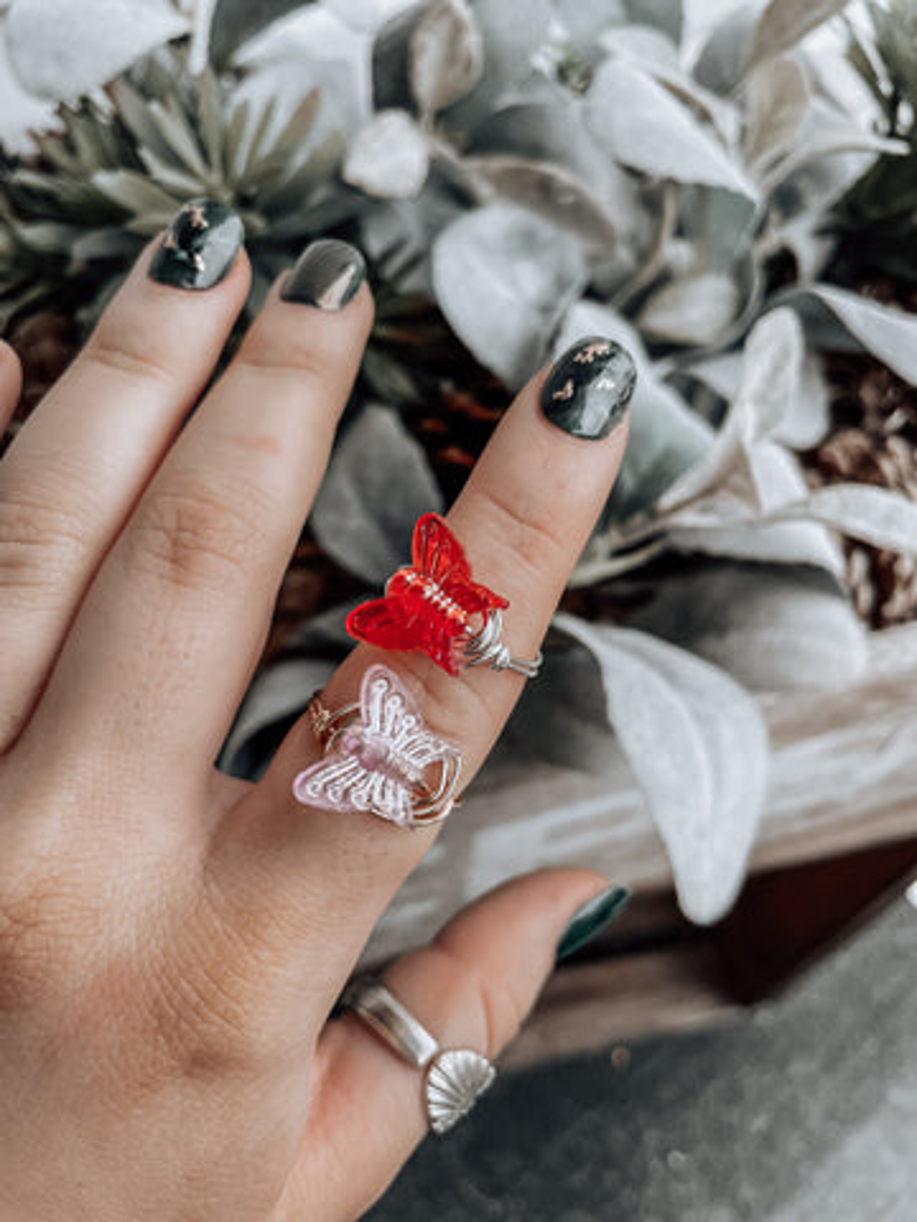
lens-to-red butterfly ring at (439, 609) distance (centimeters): 17.4
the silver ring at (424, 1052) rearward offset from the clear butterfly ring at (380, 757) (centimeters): 3.1
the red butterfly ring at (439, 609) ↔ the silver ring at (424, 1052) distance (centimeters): 6.3
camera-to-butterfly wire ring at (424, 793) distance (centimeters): 17.9
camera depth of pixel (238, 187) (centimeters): 20.0
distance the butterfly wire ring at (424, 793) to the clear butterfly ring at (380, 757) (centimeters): 0.8
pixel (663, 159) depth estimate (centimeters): 18.5
